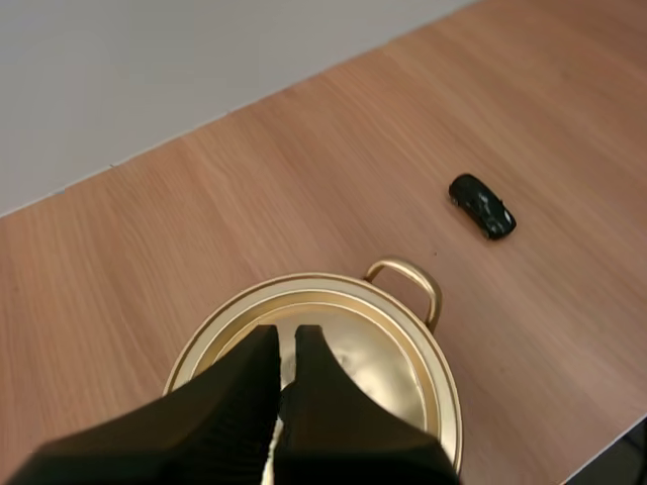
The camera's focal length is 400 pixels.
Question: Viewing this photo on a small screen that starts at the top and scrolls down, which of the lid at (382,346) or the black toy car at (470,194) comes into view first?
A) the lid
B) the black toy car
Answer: B)

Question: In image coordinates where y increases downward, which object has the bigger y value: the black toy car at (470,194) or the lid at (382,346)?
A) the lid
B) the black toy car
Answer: A)

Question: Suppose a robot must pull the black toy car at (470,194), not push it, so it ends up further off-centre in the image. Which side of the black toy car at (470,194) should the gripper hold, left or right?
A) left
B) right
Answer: B)

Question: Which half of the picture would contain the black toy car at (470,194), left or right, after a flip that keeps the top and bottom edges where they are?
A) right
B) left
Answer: B)

